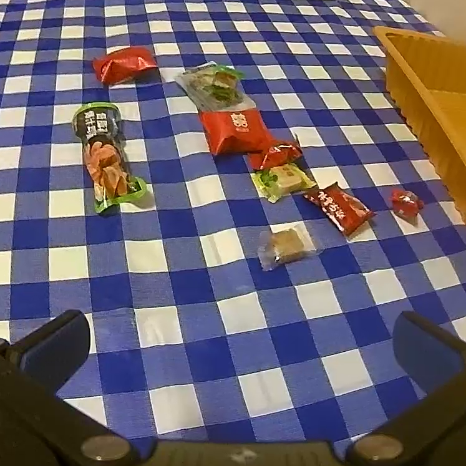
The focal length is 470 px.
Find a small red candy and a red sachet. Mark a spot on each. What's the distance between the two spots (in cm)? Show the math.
Small red candy: at (406, 203), depth ≈ 36.9 cm
Red sachet: at (339, 206), depth ≈ 36.0 cm
Offset in the image plane ≈ 5.9 cm
Depth offset = 36.9 − 36.0 = 0.9 cm
Total distance = √(offset in the image plane² + depth offset²) = √(5.9² + 0.9²) = 6.0 cm
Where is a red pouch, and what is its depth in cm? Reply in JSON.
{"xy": [234, 130], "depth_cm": 38.7}
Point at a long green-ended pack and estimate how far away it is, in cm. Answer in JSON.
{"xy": [106, 158], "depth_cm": 34.5}
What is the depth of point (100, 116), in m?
0.387
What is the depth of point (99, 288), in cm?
29.5
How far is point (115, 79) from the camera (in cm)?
44.9
